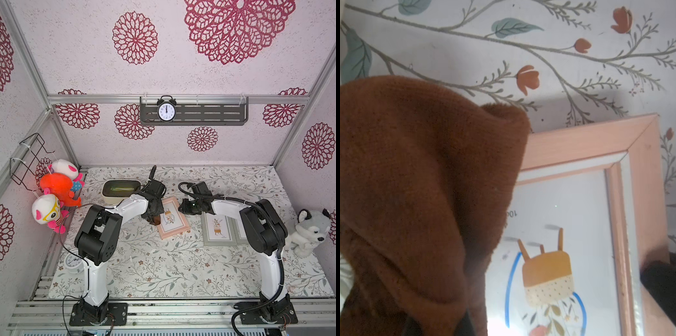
### Farther one, the spot at pixel <668, 253> or the spot at pixel <352, 45>?
The spot at pixel <668, 253>.

### the depth at the spot at pixel <630, 90>?
Around 15.3 centimeters.

### Looking at this photo, would you say the spot at pixel <591, 204> is nearer to the camera than the spot at pixel <463, 41>?
No.

